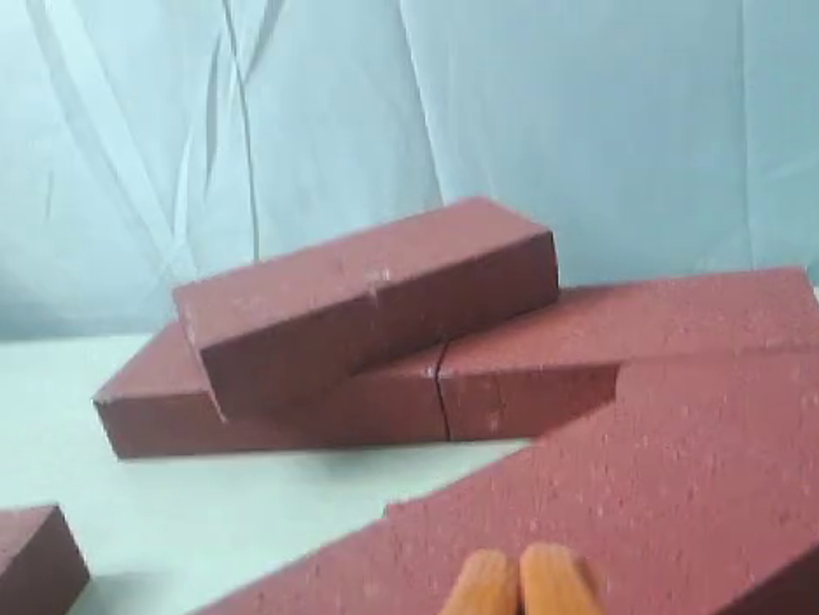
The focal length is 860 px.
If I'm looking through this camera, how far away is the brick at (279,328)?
Roughly 508 mm.
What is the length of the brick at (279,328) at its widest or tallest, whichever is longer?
Roughly 234 mm.
